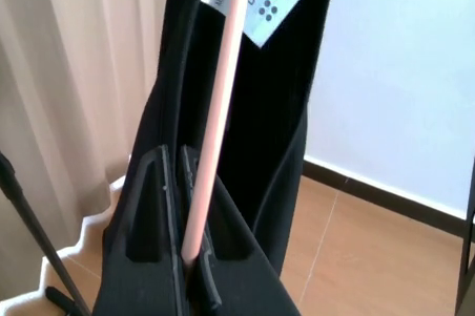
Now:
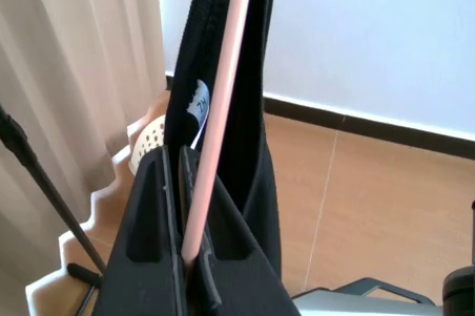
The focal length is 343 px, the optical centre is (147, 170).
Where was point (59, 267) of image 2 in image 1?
[37, 288]
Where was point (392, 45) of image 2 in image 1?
[402, 118]
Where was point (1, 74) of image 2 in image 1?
[7, 96]
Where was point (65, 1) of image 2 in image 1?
[83, 33]
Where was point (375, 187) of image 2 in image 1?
[369, 255]
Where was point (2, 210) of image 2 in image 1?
out of view
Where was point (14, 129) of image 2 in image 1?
[1, 163]
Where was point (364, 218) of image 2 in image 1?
[353, 286]
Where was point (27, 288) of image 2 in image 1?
[1, 304]
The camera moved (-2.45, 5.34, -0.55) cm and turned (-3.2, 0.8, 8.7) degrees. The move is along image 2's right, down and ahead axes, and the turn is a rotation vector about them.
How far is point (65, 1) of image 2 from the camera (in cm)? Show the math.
In image 1: (83, 33)
Lens distortion: small
Corrected for the turn = (83, 33) rotated by (3.2, -0.8, -8.7) degrees = (54, 22)
Disparity in y = 22 − 1 = 21 px
Pixels from centre = 22 − 170 = -148 px
Depth = (focal length × move down − pixels from centre × move ahead) ÷ disparity = (343 × 5.34 − (-148) × (-0.55)) ÷ 21 = (1831.62 − 81.4) ÷ 21 = 1750.22 ÷ 21 = 83.3 cm
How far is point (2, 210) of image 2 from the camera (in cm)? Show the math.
In image 1: out of view, so can't triangulate
Estimated depth ≈ 86.3 cm
